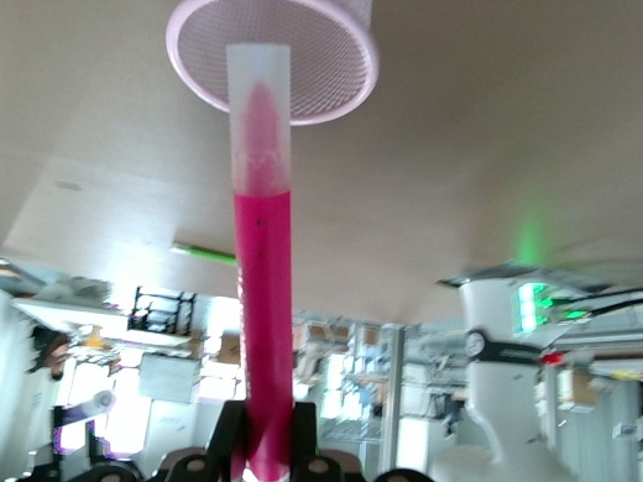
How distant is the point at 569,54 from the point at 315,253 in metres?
0.550

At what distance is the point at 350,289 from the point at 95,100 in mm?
731

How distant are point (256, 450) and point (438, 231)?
55.4cm

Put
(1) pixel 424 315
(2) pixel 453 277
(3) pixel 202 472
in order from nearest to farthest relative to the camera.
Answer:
(3) pixel 202 472 → (2) pixel 453 277 → (1) pixel 424 315

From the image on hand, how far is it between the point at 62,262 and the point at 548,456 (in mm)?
1073

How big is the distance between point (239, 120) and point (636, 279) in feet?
2.782

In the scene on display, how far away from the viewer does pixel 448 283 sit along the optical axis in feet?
3.012

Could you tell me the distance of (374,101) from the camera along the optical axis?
0.395m

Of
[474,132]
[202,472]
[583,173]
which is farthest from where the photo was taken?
[583,173]

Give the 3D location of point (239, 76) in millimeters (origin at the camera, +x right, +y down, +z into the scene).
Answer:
(-20, -39, 114)

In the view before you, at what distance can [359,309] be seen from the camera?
1.271 meters

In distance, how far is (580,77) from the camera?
1.130 feet

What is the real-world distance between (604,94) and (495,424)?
558 mm

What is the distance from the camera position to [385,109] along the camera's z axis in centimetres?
40.4

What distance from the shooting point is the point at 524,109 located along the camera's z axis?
385 mm

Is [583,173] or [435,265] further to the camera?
[435,265]

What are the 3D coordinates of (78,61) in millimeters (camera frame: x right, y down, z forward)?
(-194, -144, 378)

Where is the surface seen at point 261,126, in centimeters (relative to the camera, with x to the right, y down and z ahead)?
(-1.5, -2.8, 11.6)

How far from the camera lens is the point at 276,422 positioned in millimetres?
139

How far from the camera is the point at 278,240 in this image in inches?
4.97

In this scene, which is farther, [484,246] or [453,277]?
[453,277]

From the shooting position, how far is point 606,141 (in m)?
0.419
